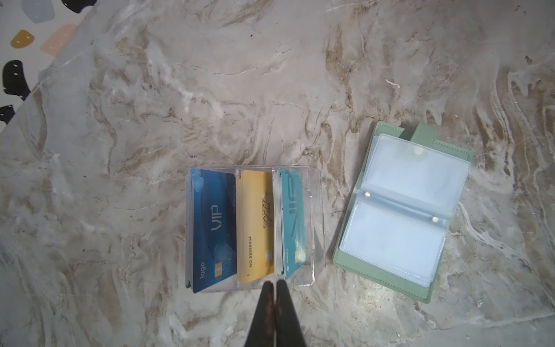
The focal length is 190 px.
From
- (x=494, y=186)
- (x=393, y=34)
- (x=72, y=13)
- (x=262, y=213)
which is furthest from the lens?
(x=72, y=13)

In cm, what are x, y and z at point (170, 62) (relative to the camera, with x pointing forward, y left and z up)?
(25.7, 13.5, 14.8)

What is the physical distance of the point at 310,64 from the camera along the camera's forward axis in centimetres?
23.9

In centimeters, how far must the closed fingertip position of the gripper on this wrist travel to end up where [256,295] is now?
14.9

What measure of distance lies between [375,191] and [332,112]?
0.097m

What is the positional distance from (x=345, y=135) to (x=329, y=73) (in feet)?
0.243

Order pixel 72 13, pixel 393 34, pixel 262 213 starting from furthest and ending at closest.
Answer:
pixel 72 13, pixel 393 34, pixel 262 213

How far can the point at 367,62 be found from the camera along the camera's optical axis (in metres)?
0.233

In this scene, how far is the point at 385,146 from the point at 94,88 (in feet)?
1.227

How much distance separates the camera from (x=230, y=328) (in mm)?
224

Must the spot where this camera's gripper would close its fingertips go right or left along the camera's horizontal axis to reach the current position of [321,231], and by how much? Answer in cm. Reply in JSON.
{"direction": "right", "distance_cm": 5.5}

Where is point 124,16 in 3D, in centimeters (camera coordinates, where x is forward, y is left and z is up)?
(26.9, 20.4, 21.4)

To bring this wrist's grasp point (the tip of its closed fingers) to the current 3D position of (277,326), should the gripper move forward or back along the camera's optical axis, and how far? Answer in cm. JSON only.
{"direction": "back", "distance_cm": 2.6}

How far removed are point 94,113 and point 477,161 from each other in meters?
0.468

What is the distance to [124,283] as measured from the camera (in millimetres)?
240

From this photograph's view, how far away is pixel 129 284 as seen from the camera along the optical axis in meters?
0.239

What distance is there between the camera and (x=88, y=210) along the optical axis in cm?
25.2

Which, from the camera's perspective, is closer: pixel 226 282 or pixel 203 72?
pixel 226 282

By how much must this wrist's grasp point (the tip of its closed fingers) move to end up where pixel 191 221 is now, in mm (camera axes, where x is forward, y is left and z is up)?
(62, 64, 22)

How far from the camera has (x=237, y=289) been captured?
0.227 metres

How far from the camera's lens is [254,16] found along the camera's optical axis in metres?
0.251

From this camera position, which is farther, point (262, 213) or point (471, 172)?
point (471, 172)

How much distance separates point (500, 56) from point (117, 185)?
473mm

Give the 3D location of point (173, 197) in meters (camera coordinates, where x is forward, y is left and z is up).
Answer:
(0.242, 0.124, -0.017)

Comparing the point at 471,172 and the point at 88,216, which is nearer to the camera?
the point at 471,172

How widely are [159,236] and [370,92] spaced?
0.988 ft

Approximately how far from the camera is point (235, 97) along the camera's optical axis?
24.5 centimetres
